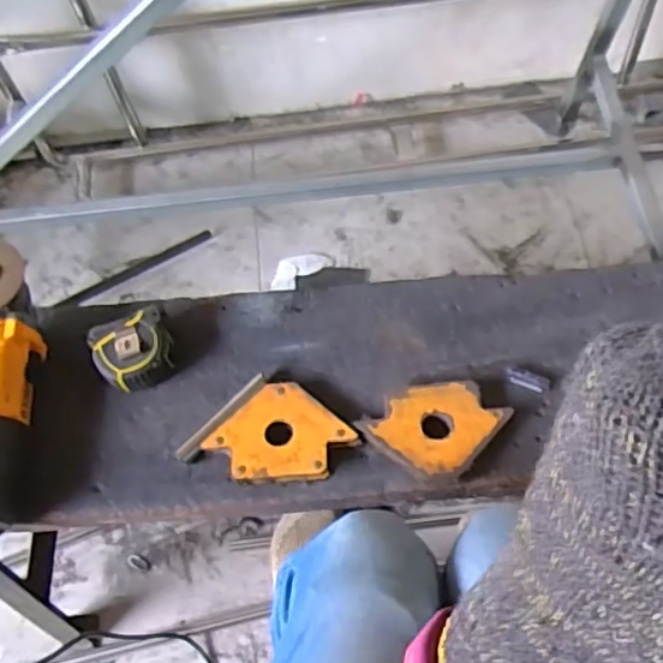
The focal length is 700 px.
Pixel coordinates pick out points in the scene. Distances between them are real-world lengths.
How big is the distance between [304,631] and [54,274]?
1016 mm

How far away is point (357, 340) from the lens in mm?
750

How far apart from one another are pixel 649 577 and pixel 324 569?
0.410 metres

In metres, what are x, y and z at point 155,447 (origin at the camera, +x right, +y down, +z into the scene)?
(-0.172, 0.120, 0.703)

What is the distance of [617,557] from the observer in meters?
0.140

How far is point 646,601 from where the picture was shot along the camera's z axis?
5.42 inches

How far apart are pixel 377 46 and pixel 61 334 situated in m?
0.907

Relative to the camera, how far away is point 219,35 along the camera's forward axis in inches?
53.79

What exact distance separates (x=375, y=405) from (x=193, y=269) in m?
0.682

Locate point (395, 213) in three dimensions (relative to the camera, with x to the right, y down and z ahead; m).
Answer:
(0.125, -0.210, 1.332)

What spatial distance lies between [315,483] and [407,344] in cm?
18.1

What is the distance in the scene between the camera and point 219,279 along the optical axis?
4.194ft

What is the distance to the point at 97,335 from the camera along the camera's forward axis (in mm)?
753

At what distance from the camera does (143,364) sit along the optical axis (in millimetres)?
722

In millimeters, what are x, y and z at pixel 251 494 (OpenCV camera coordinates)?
(-75, 161, 671)

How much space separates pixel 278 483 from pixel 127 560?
0.482 m

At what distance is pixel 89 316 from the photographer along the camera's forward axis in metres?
0.805

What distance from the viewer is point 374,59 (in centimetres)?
141.7
